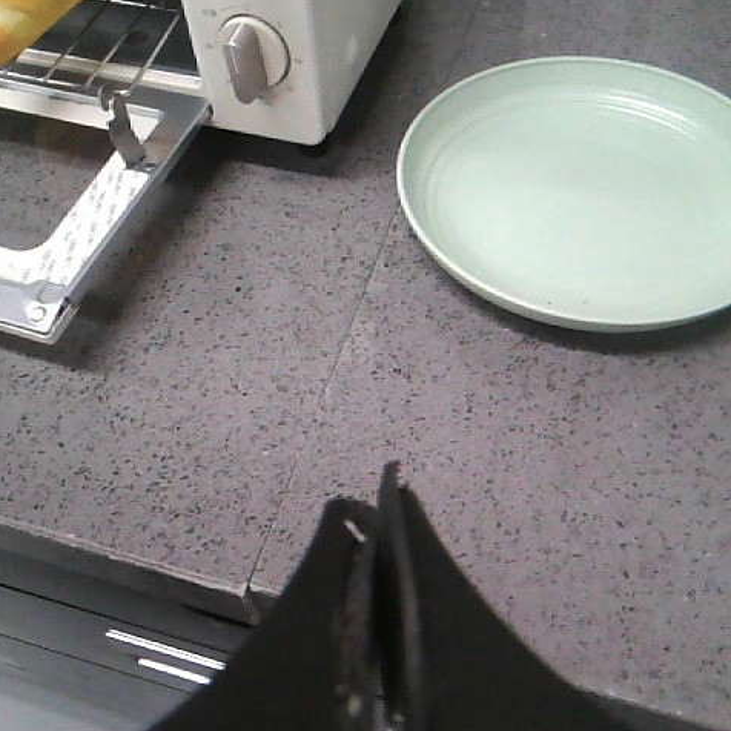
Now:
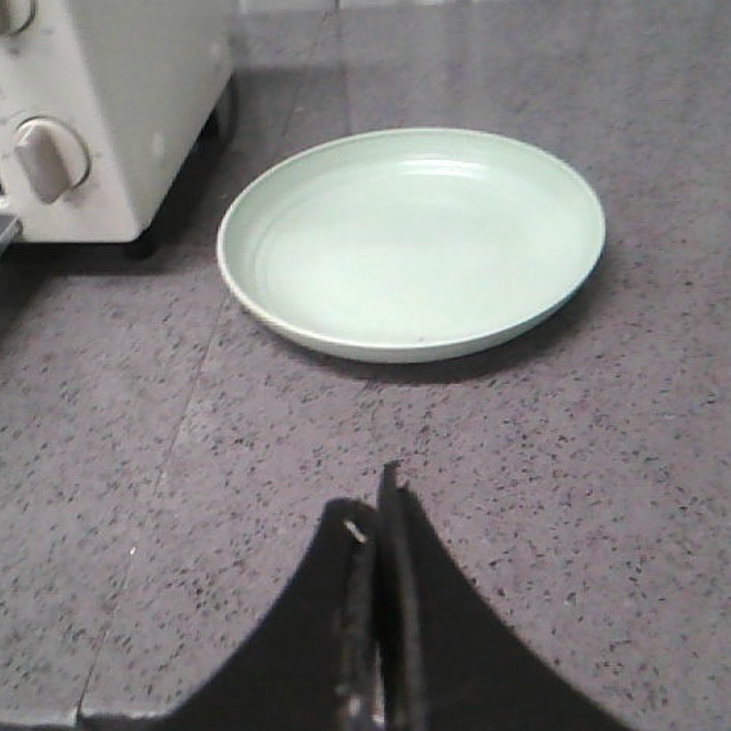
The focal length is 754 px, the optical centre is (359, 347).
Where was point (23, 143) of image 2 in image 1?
[233, 43]
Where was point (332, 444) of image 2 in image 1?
[484, 393]
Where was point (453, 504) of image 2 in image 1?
[593, 479]
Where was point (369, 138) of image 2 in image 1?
[566, 63]
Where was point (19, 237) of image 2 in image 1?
[208, 122]
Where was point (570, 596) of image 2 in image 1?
[690, 593]
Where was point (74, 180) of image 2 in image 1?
[271, 81]
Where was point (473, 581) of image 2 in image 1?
[602, 557]
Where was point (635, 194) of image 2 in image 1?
out of view
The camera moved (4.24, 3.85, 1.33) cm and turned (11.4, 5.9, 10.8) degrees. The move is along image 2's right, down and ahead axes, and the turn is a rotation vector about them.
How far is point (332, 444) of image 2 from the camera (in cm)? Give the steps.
Same point in image 1: (484, 393)
Lens distortion: small
With the camera's turn undone = (484, 393) rotated by (-11.4, -5.9, -10.8) degrees = (429, 527)
Parallax in x = 429 - 332 = 97 px
Pixels from centre = 429 - 359 = 70 px
Depth = (focal length · move right - pixels from centre · move ahead) / parallax = (754 · 4.24 - 70 · 1.33) / 97 = (3196.96 - 93.1) / 97 = 3103.86 / 97 = 32.0 cm
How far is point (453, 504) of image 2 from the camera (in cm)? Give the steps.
Same point in image 1: (593, 479)
Lens distortion: small
With the camera's turn undone = (593, 479) rotated by (-11.4, -5.9, -10.8) degrees = (555, 593)
Parallax in x = 555 - 453 = 102 px
Pixels from centre = 555 - 359 = 196 px
Depth = (focal length · move right - pixels from centre · move ahead) / parallax = (754 · 4.24 - 196 · 1.33) / 102 = (3196.96 - 260.68) / 102 = 2936.28 / 102 = 28.8 cm
